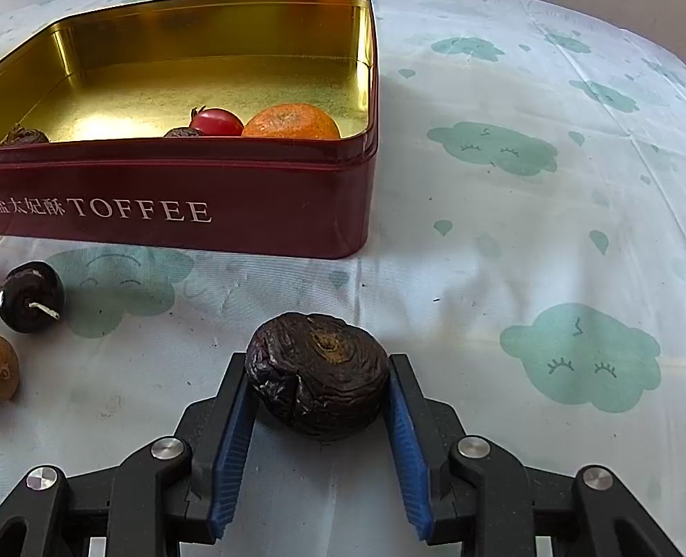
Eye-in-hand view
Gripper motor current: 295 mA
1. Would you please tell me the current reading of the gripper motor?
The gripper motor current reads 295 mA.
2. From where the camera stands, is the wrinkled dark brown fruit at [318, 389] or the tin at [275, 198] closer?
the wrinkled dark brown fruit
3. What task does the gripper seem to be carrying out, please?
It seems to be picking up or placing a wrinkled dark fruit-like item, perhaps to sort it into or out of the container.
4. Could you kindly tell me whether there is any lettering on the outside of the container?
Yes, there is.
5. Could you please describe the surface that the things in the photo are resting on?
They are resting on a pale tablecloth printed with green sleeping clouds and drops.
